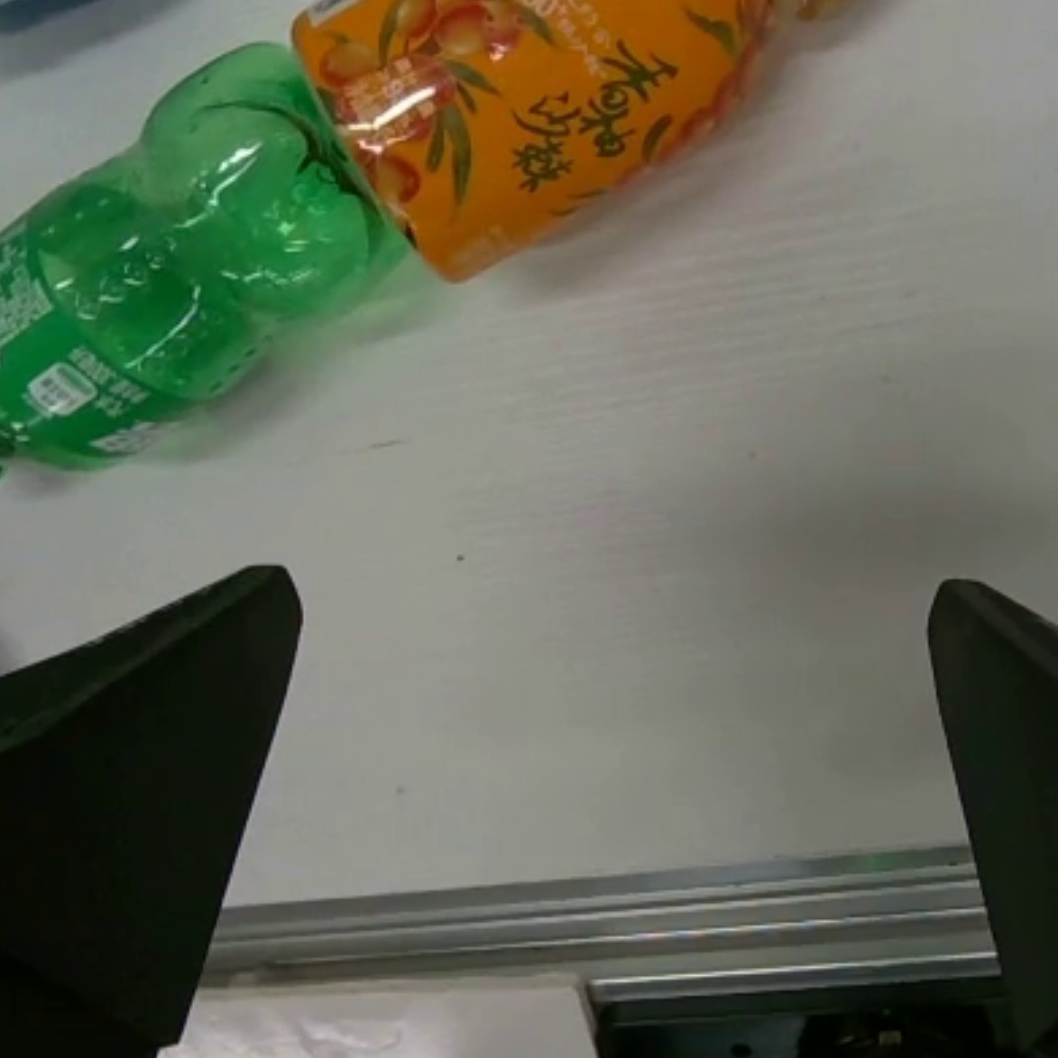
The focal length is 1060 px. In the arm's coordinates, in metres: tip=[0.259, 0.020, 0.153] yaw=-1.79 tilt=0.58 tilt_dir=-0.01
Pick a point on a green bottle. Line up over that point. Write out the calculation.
Green bottle: pixel (123, 304)
Spot straight below the gripper: (706, 375)
Gap right in the image ~ -0.126 m
Gap up in the image ~ 0.025 m
Image right, in the arm's axes = (cos(yaw), sin(yaw)) = (cos(-1.79), sin(-1.79)) = (-0.217, -0.976)
Image up, in the arm's axes = (-sin(yaw), cos(yaw)) = (0.976, -0.217)
Move = gap right * image right + gap up * image up = -0.126 * (-0.217, -0.976) + 0.025 * (0.976, -0.217) = (0.052, 0.118) m
New position = tip + move = (0.259, 0.020) + (0.052, 0.118) = (0.311, 0.138) m
Length of the move = sqrt(0.052**2 + 0.118**2) = 0.129 m
Already lined up (within 0.02 m)? 0.129 >= 0.02, so no
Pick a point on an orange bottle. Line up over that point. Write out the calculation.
Orange bottle: pixel (575, 31)
Spot straight below the gripper: (706, 375)
Gap right in the image ~ -0.020 m
Gap up in the image ~ 0.081 m
Image right, in the arm's axes = (cos(yaw), sin(yaw)) = (cos(-1.79), sin(-1.79)) = (-0.217, -0.976)
Image up, in the arm's axes = (-sin(yaw), cos(yaw)) = (0.976, -0.217)
Move = gap right * image right + gap up * image up = -0.020 * (-0.217, -0.976) + 0.081 * (0.976, -0.217) = (0.083, 0.002) m
New position = tip + move = (0.259, 0.020) + (0.083, 0.002) = (0.342, 0.022) m
Length of the move = sqrt(0.083**2 + 0.002**2) = 0.083 m
Already lined up (within 0.02 m)? 0.083 >= 0.02, so no
